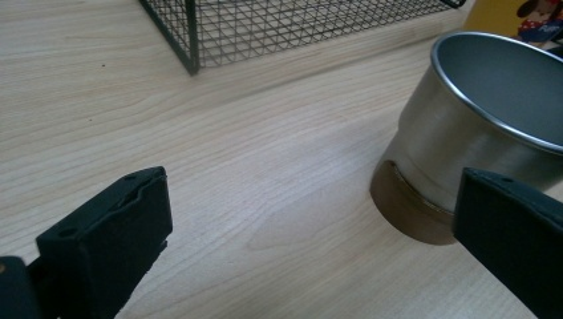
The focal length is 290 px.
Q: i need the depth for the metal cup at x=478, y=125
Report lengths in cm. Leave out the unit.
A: 10.2
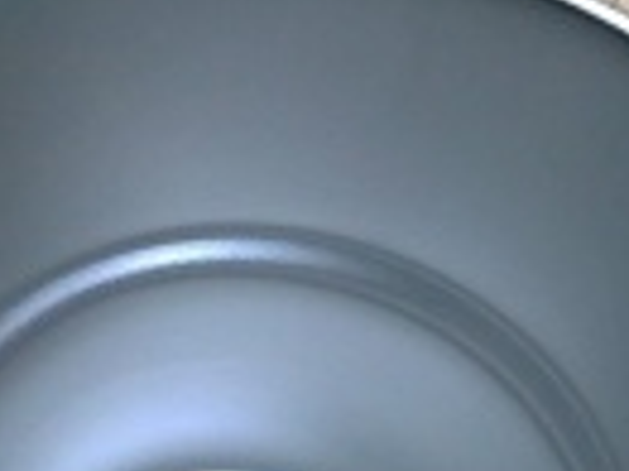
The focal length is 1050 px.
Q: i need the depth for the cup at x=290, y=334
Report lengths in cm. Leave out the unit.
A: 11.2
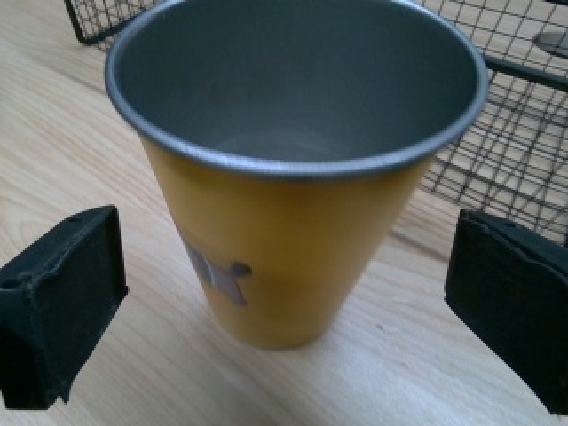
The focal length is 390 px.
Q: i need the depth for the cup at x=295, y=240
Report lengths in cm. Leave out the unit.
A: 8.3
